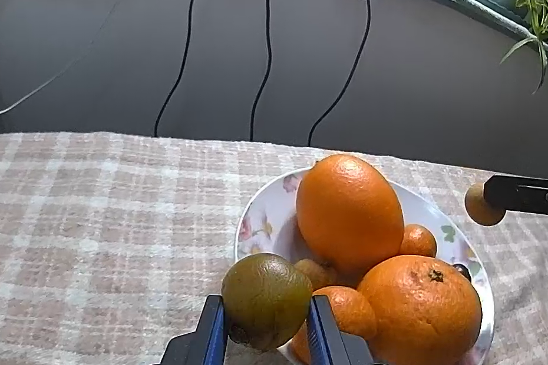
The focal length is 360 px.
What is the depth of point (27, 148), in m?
0.257
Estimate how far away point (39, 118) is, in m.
0.414
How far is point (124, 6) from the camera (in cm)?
33.7
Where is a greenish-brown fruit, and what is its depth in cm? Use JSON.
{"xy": [267, 302], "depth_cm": 11.1}
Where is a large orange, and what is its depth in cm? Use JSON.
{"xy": [349, 211], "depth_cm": 19.9}
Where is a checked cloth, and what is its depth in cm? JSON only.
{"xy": [10, 264], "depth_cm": 18.5}
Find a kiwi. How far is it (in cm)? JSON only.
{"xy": [481, 205], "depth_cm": 17.7}
